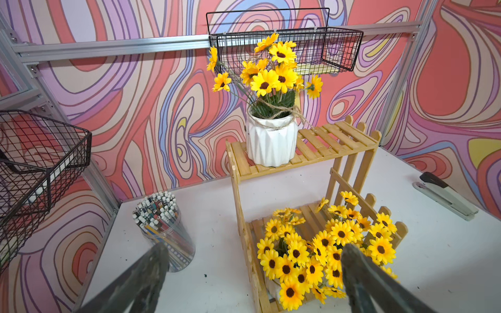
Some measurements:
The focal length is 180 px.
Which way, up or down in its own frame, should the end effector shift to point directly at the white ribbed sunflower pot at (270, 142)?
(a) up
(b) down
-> (b)
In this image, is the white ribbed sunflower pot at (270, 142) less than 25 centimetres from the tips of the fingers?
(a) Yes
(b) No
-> (a)
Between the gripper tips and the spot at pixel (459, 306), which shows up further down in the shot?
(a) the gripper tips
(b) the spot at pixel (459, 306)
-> (b)
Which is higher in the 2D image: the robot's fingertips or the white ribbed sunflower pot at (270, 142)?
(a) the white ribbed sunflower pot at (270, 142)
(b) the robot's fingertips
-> (a)
